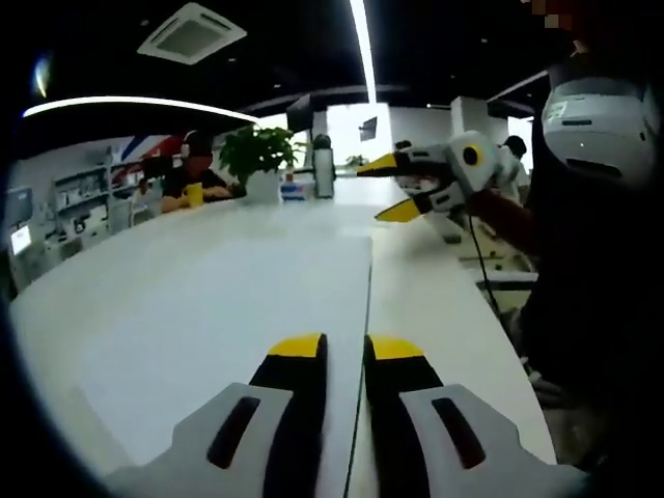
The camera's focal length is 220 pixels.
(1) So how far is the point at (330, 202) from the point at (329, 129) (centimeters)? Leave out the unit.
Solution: 506.8
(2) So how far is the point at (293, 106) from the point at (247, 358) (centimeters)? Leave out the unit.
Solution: 253.8
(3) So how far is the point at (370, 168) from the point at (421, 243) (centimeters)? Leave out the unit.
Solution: 15.2
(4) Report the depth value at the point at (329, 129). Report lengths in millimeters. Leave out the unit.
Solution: 4973
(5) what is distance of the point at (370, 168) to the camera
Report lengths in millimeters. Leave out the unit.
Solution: 238
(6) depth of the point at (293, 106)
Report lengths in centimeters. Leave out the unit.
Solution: 204.2
